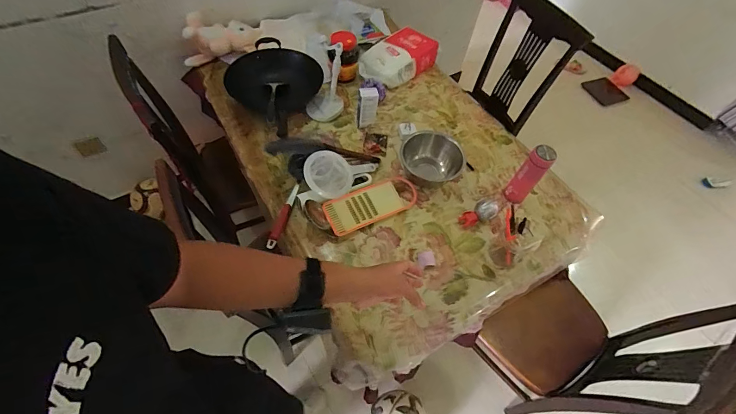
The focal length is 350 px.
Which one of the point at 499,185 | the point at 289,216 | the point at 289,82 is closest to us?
the point at 289,216

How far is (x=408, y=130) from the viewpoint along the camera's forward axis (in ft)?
3.69

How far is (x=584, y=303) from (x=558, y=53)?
0.94 metres

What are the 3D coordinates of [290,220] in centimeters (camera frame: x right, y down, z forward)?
(-20.6, 3.5, 94.2)

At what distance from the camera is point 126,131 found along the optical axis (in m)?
1.44

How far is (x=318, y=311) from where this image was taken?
19.70 inches

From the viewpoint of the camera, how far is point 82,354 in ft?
0.77

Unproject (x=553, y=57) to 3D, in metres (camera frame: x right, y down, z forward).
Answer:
(0.735, -0.591, 1.396)

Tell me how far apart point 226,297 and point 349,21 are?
1305 millimetres

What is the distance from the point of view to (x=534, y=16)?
1.41 meters

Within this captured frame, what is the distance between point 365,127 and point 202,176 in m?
0.68

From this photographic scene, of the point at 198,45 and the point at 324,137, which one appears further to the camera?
the point at 198,45

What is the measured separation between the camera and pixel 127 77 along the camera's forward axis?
1067mm

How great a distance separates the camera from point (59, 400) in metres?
0.22

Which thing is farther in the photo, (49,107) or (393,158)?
(49,107)

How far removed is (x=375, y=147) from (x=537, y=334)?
2.599 ft

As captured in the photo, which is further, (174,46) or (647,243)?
(647,243)

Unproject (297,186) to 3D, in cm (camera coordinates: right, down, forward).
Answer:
(-20.2, -5.9, 100.9)

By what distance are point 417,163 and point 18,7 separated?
4.178 ft

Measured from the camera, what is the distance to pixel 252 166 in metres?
1.05

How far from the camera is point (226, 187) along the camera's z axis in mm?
1377

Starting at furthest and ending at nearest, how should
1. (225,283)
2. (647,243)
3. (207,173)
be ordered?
(647,243) > (207,173) > (225,283)

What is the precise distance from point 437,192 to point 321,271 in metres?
0.60
